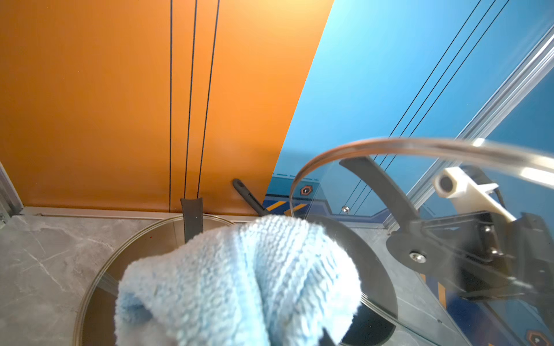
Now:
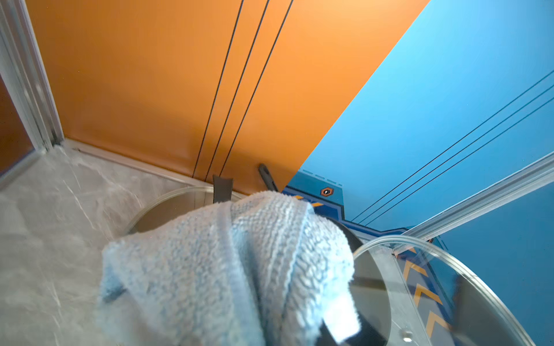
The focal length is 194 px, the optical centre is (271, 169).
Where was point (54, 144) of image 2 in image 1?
[12, 215]
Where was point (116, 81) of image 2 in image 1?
[66, 135]
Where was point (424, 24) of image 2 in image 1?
[339, 15]
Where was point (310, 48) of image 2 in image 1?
[245, 59]
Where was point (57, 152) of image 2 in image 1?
[16, 222]
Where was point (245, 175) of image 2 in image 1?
[220, 194]
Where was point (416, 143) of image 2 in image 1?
[372, 121]
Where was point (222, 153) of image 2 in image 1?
[192, 181]
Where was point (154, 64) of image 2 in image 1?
[101, 109]
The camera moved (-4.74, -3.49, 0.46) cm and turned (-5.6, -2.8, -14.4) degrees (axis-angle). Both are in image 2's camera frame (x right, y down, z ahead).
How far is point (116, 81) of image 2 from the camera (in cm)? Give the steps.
In image 1: (66, 135)
Lens distortion: small
With the camera's turn undone = (66, 135) rotated by (5.6, 2.8, 14.4) degrees = (95, 69)
Disparity in x = 95 - 116 = -21 px
Pixels from centre = 95 - 271 = -176 px
Depth = (focal length * move right - pixels from centre * move ahead) / disparity = (194 * (-4.74) - (-176) * 0.46) / (-21) = (-919.56 - (-80.96)) / (-21) = -838.6 / (-21) = 39.9 cm
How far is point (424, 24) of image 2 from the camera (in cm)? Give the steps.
In image 1: (339, 15)
Lens distortion: small, but non-square pixels can throw off triangulation
Estimated depth: about 34.0 cm
